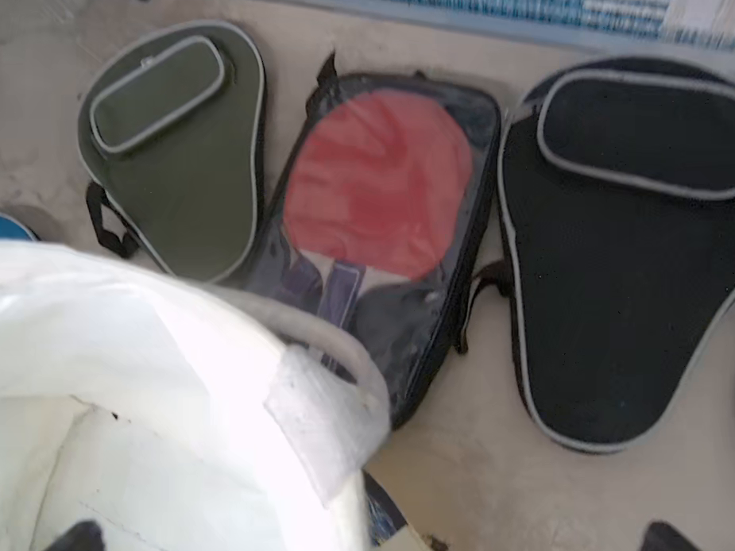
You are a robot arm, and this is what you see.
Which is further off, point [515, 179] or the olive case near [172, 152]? olive case near [172, 152]
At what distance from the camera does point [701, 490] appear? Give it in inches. 13.6
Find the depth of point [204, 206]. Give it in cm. 48.6
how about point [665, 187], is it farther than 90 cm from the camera No.
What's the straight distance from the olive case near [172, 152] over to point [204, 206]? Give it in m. 0.073
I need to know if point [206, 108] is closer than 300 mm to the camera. No.
